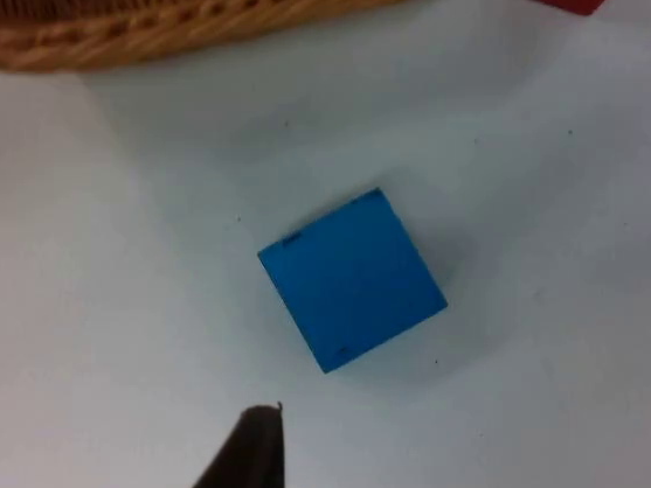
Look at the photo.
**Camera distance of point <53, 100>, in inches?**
About 11.8 inches.

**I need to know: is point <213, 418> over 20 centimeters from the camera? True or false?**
True.

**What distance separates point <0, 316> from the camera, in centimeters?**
About 28.5 centimeters.

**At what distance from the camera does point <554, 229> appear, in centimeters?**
About 29.9 centimeters.

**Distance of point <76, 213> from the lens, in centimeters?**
About 29.3 centimeters.

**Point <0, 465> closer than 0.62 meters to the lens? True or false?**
True.

